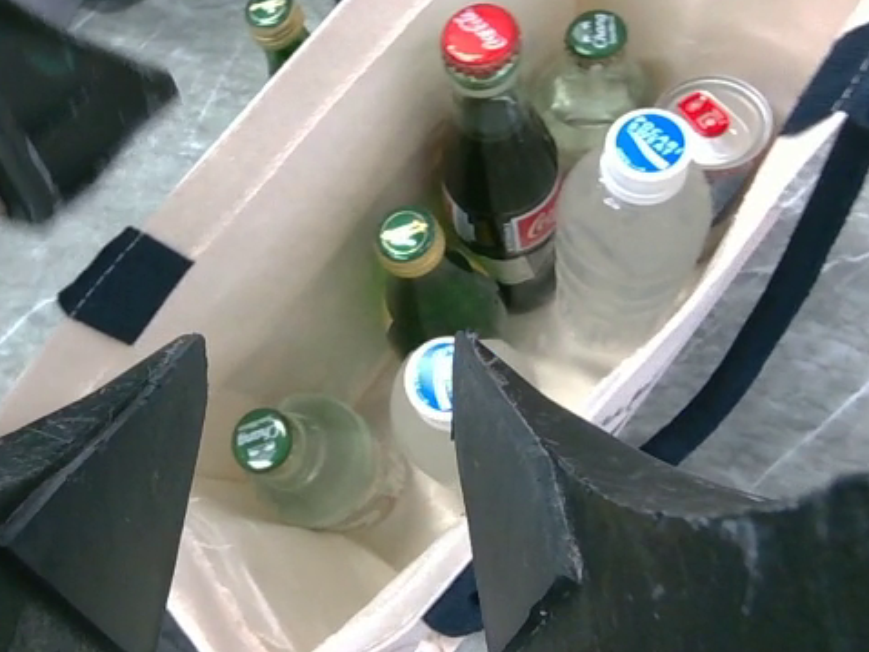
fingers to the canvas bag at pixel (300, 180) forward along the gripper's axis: 12.5 centimeters
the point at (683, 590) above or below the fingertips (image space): below
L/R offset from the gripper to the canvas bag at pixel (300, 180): left: 1.5 centimeters
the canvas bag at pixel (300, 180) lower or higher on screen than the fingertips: higher
